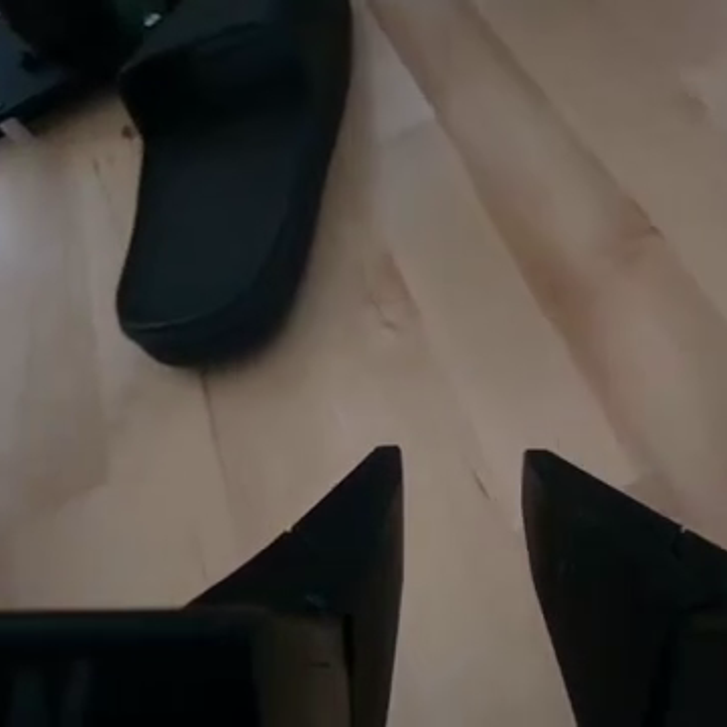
The forward offset of the black slide located at x=233, y=79 from the gripper's fingertips along the tool axis is 21.4 cm.
Compared with the fingertips, the black slide located at x=233, y=79 sits off to the side by 8.5 cm to the left.
In the end effector frame, the vertical misalignment between the approach axis and the black slide located at x=233, y=79 is 7.7 cm up.
